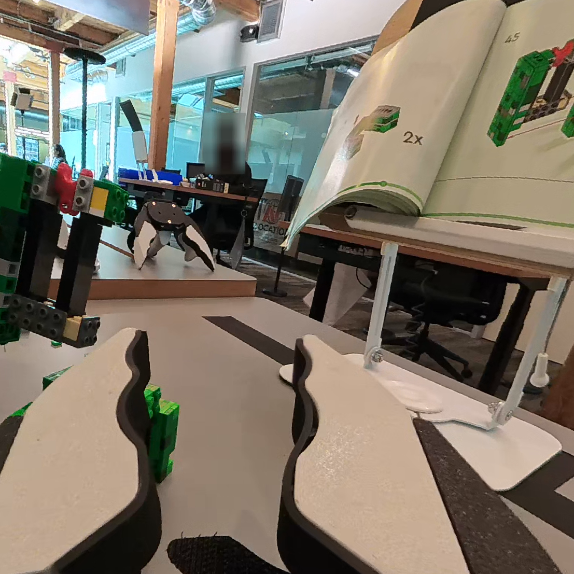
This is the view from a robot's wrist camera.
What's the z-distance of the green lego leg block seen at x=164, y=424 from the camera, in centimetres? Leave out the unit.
21.9
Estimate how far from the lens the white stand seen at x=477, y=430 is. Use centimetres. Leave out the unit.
38.5
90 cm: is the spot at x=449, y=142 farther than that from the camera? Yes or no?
No
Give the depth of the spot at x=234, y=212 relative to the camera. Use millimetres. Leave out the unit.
3692
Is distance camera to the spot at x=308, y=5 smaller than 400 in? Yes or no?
Yes
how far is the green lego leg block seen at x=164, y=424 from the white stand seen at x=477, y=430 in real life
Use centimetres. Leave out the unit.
29.2
